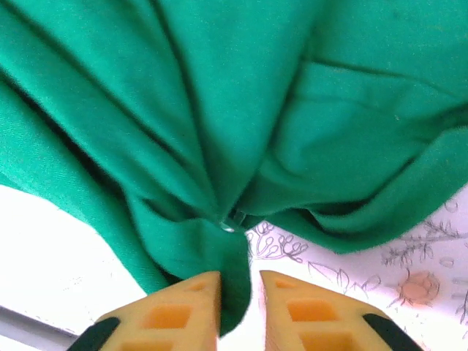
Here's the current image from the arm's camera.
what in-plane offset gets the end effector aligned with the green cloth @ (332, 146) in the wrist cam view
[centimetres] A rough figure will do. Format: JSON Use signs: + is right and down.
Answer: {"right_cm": 4, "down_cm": -3}
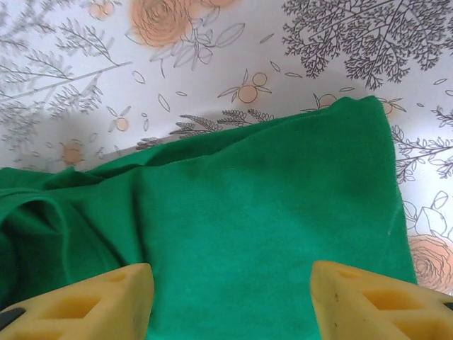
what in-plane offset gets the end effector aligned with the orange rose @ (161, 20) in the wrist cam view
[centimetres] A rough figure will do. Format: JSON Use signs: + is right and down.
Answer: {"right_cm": -4, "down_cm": -8}
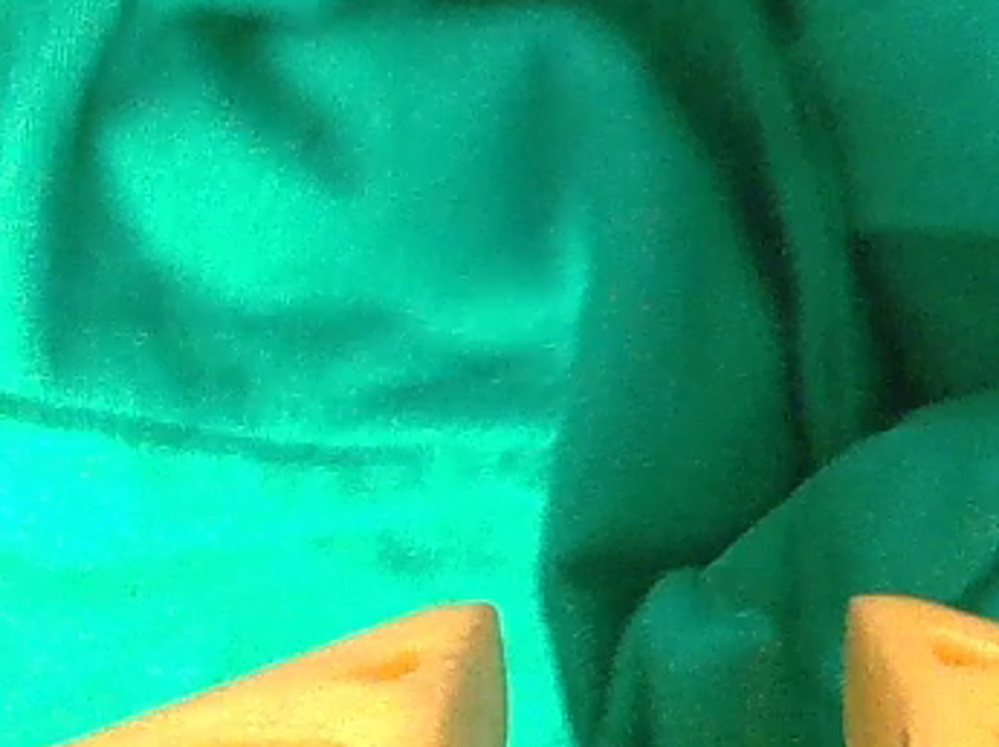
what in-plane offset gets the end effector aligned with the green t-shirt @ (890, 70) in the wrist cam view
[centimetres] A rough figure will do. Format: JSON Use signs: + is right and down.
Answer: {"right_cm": 3, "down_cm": -3}
